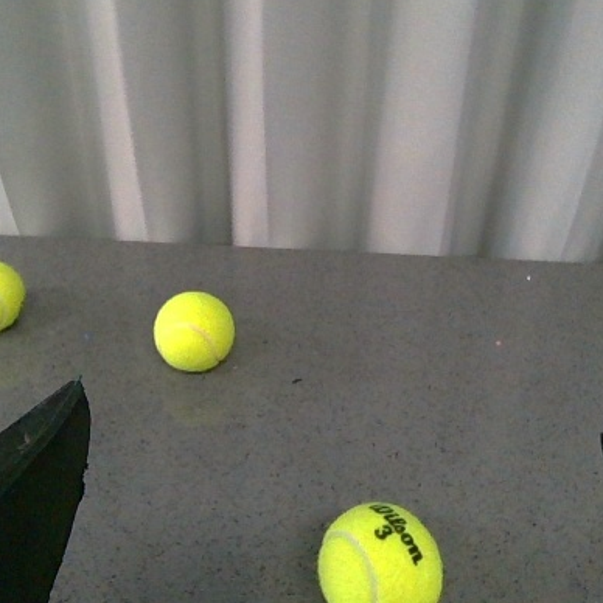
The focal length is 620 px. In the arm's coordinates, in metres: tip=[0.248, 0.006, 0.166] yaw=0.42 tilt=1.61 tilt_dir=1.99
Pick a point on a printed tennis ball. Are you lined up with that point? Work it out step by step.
Printed tennis ball: at (379, 564)
Spot straight below the gripper: below the image
Offset right in the image: about 0.034 m
Offset up in the image: about 0.121 m
Image right, in the arm's axes = (cos(yaw), sin(yaw)) = (cos(0.42), sin(0.42)) = (0.913, 0.408)
Image up, in the arm's axes = (-sin(yaw), cos(yaw)) = (-0.408, 0.913)
Move = offset right * image right + offset up * image up = 0.034 * (0.913, 0.408) + 0.121 * (-0.408, 0.913) = (-0.018, 0.124) m
New position = tip + move = (0.248, 0.006) + (-0.018, 0.124) = (0.230, 0.130) m
Distance to move = sqrt((-0.018)^2 + 0.124^2) = 0.125 m
Lined up (within 0.02 m)? 0.125 >= 0.02, so no
